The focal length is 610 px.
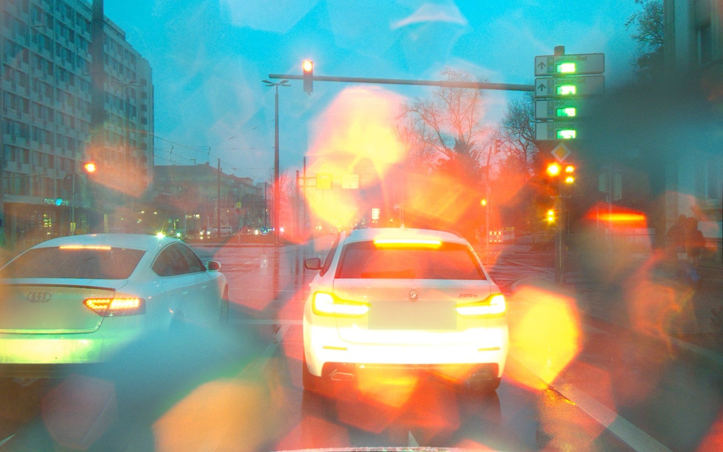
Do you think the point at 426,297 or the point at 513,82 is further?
the point at 513,82

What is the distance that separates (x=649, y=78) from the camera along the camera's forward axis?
15597mm

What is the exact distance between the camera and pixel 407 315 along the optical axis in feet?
15.8

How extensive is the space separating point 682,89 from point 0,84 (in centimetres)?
6967

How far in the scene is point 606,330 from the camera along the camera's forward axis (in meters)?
9.35

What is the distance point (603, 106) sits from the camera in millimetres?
16118

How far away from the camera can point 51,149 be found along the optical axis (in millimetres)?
76806

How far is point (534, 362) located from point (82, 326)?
145 inches

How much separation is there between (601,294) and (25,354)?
38.2 ft

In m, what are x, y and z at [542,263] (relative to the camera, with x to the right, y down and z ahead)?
(1.42, 0.31, 4.94)

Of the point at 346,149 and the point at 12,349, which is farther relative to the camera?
the point at 346,149

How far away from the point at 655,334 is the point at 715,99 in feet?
34.2

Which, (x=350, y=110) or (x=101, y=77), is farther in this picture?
(x=350, y=110)

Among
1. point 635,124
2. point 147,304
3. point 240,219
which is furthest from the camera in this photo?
point 240,219

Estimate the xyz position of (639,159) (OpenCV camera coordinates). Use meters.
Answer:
(7.13, -1.56, 15.92)

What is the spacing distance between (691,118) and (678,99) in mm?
2434

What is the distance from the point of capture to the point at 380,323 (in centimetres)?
484

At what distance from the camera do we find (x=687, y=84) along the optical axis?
1759 cm

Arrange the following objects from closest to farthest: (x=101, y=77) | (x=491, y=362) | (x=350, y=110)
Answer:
1. (x=491, y=362)
2. (x=101, y=77)
3. (x=350, y=110)

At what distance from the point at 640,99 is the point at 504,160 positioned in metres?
3.71

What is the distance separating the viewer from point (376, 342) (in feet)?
15.8

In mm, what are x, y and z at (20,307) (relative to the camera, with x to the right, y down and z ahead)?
(-2806, 659, 4911)

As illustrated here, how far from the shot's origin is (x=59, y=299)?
16.4ft
